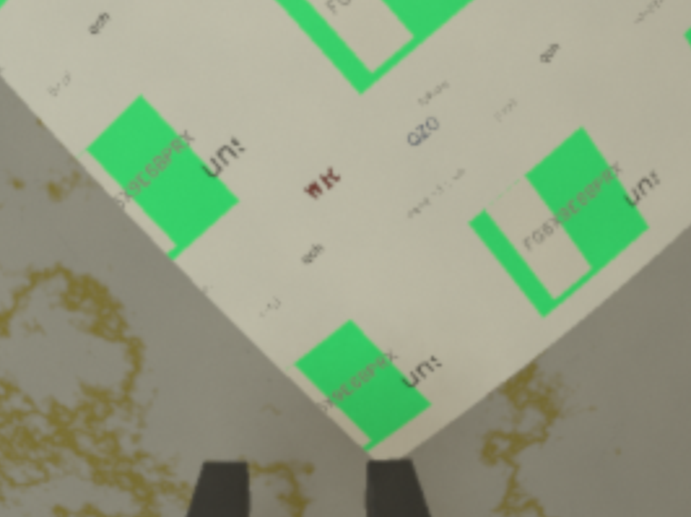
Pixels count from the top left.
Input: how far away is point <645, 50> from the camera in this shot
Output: 17.5 cm.
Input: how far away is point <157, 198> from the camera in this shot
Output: 18.0 cm.
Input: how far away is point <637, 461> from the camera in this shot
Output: 22.1 cm.
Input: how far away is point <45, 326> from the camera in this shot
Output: 19.1 cm.
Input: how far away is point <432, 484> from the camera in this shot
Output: 21.7 cm.
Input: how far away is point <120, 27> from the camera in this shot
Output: 16.4 cm.
